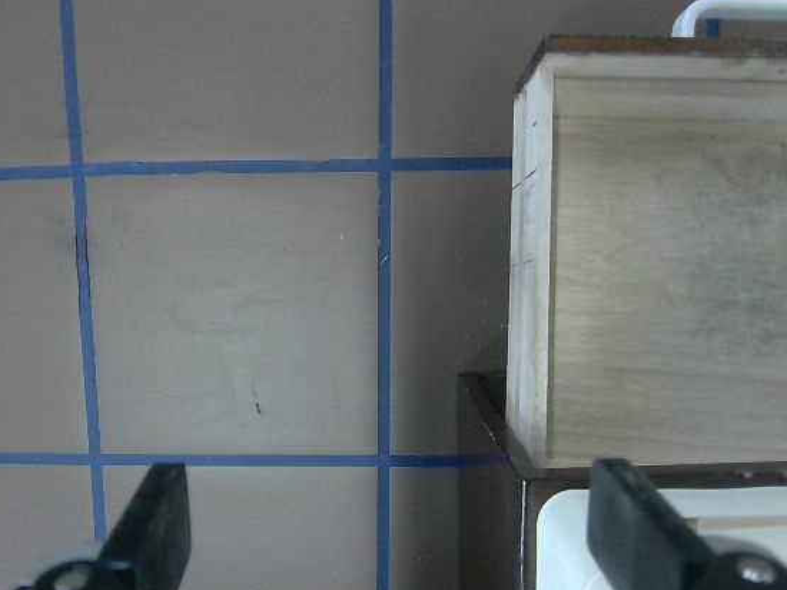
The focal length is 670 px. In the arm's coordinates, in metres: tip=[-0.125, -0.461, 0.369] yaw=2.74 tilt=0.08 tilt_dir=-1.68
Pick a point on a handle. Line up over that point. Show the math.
Handle: at (719, 6)
Where the gripper would land: (376, 293)
Error right in the image ≈ 0.188 m
Error up in the image ≈ 0.172 m
Image right, in the arm's axes = (cos(yaw), sin(yaw)) = (cos(2.74), sin(2.74)) = (-0.920, 0.391)
Image up, in the arm's axes = (-sin(yaw), cos(yaw)) = (-0.391, -0.920)
Move = error right * image right + error up * image up = 0.188 * (-0.920, 0.391) + 0.172 * (-0.391, -0.920) = (-0.240, -0.085) m
New position = tip + move = (-0.125, -0.461) + (-0.240, -0.085) = (-0.365, -0.546) m
Length of the move = sqrt((-0.240)^2 + (-0.085)^2) = 0.255 m
Lined up already (within 0.02 m)? 0.255 >= 0.02, so no
